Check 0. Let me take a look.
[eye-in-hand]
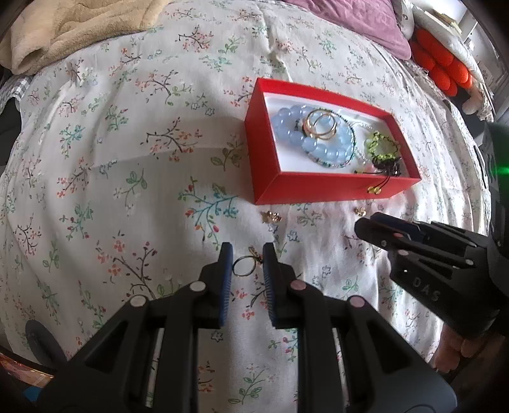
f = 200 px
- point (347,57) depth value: 262 mm
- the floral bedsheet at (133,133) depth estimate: 162 mm
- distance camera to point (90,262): 122 mm
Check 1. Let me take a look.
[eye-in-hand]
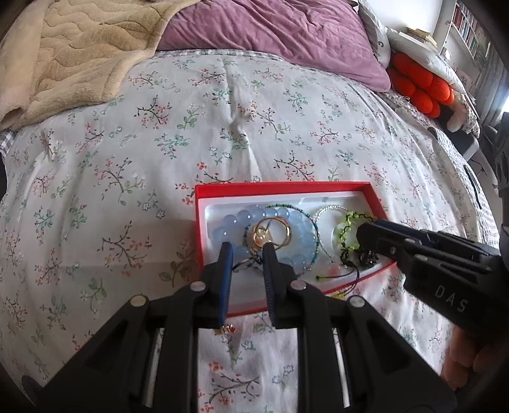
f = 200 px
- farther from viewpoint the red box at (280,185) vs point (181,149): point (181,149)
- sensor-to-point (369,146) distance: 304 mm
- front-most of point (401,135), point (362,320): point (362,320)
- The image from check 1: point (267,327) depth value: 141 mm
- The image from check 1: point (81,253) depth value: 137 mm
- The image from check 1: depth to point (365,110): 338 mm
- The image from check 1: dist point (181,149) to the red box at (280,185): 133 mm
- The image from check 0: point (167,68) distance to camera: 194 mm
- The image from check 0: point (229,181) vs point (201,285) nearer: point (201,285)
